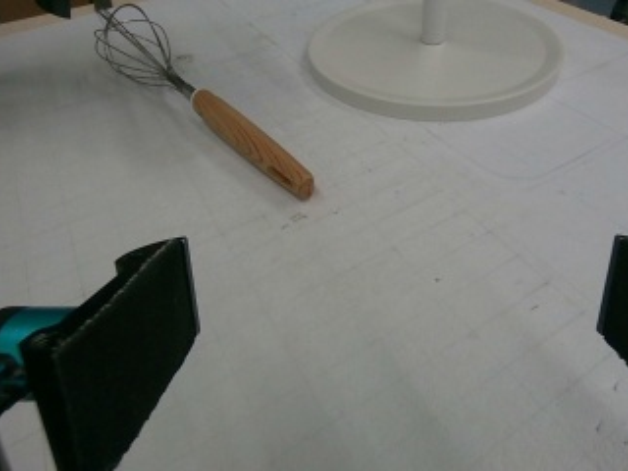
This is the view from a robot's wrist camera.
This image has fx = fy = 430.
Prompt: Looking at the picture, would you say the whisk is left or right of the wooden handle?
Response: left

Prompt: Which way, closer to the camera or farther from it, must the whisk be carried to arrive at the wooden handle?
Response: closer

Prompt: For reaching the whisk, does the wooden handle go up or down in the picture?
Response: up

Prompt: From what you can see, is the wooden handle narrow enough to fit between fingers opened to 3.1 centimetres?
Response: yes

